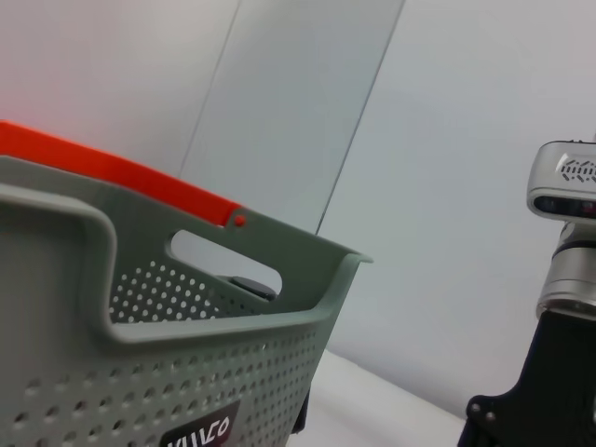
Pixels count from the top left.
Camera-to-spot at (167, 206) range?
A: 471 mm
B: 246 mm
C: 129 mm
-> A: 471 mm
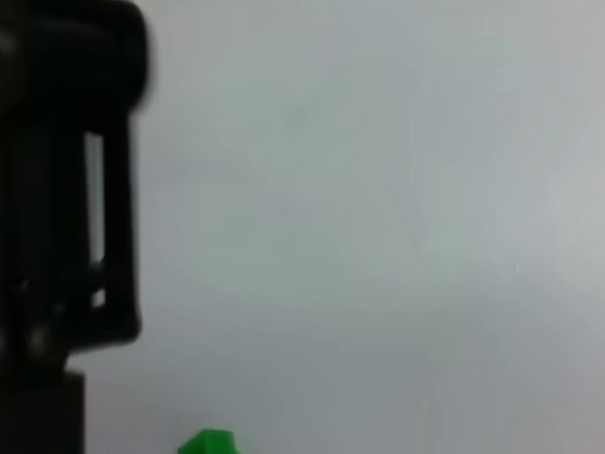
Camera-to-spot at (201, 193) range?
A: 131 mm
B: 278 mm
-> B: 278 mm
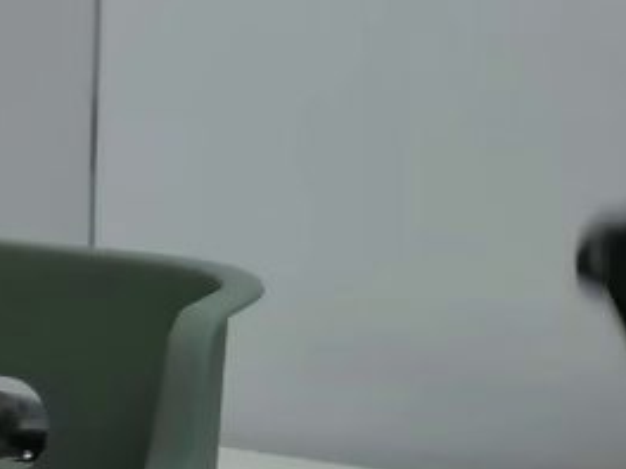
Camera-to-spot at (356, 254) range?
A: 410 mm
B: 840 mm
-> B: 840 mm
